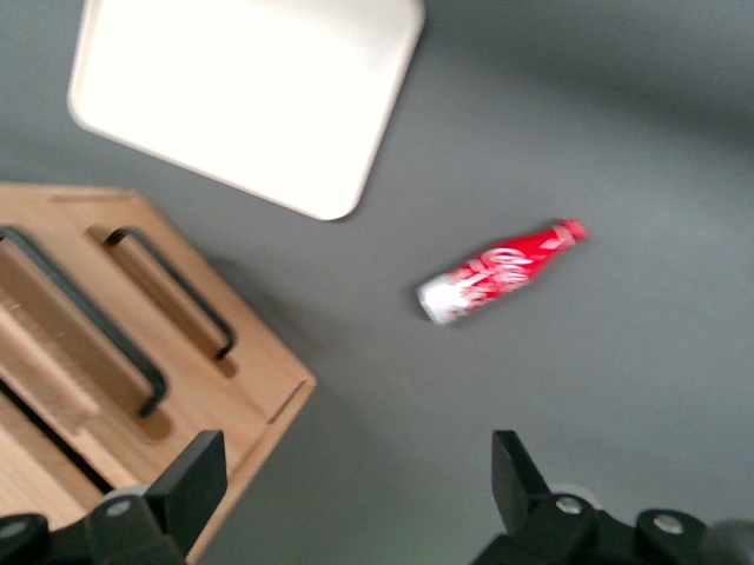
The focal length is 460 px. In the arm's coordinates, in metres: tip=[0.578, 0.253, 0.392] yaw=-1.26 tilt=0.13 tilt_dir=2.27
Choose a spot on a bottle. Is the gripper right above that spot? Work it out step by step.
Bottle: at (501, 270)
Going straight down, the gripper lands at: (416, 266)
Offset right in the image ≈ 0.096 m
Offset up in the image ≈ 0.002 m
Image right, in the arm's axes = (cos(yaw), sin(yaw)) = (cos(-1.26), sin(-1.26)) = (0.306, -0.952)
Image up, in the arm's axes = (-sin(yaw), cos(yaw)) = (0.952, 0.306)
Move = offset right × image right + offset up × image up = 0.096 × (0.306, -0.952) + 0.002 × (0.952, 0.306) = (0.031, -0.091) m
Goal = tip + move = (0.578, 0.253) + (0.031, -0.091) = (0.609, 0.162) m
Distance to move = √(0.031² + (-0.091)²) = 0.096 m
Lined up (within 0.02 m)? 0.096 ≥ 0.02, so no
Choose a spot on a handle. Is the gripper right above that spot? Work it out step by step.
Handle: at (8, 232)
Going straight down, the gripper lands at: (416, 266)
Offset right in the image ≈ -0.262 m
Offset up in the image ≈ 0.065 m
Image right, in the arm's axes = (cos(yaw), sin(yaw)) = (cos(-1.26), sin(-1.26)) = (0.306, -0.952)
Image up, in the arm's axes = (-sin(yaw), cos(yaw)) = (0.952, 0.306)
Move = offset right × image right + offset up × image up = -0.262 × (0.306, -0.952) + 0.065 × (0.952, 0.306) = (-0.018, 0.269) m
Goal = tip + move = (0.578, 0.253) + (-0.018, 0.269) = (0.560, 0.522) m
Distance to move = √((-0.018)² + 0.269²) = 0.270 m
Lined up (within 0.02 m)? 0.270 ≥ 0.02, so no
